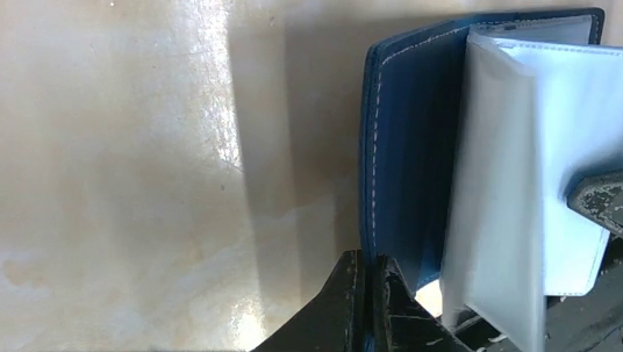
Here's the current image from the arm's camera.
depth of pixel x=154, y=113 Answer: Seen from the camera, pixel x=154, y=113 lies at a depth of 123 mm.
please estimate depth for pixel x=300, y=264 Answer: Pixel x=300, y=264 has a depth from the camera of 162 mm.
What's the distance between pixel x=300, y=264 and pixel x=154, y=113? Answer: The distance of pixel x=300, y=264 from pixel x=154, y=113 is about 67 mm.
How big is the depth gap between pixel x=104, y=235 and pixel x=428, y=327? Answer: The range offset of pixel x=104, y=235 beyond pixel x=428, y=327 is 39 mm.
Range to pixel x=599, y=258? Answer: The camera is separated from pixel x=599, y=258 by 177 mm.
How far back from the lens is pixel x=115, y=23? Answer: Relative to the camera, pixel x=115, y=23 sits at a depth of 113 mm.
Calculate the distance from pixel x=599, y=258 to pixel x=273, y=313. Answer: The segment joining pixel x=599, y=258 and pixel x=273, y=313 has a length of 122 mm.
How far is pixel x=273, y=313 from me, looking through this camera? Answer: Pixel x=273, y=313 has a depth from the camera of 162 mm.
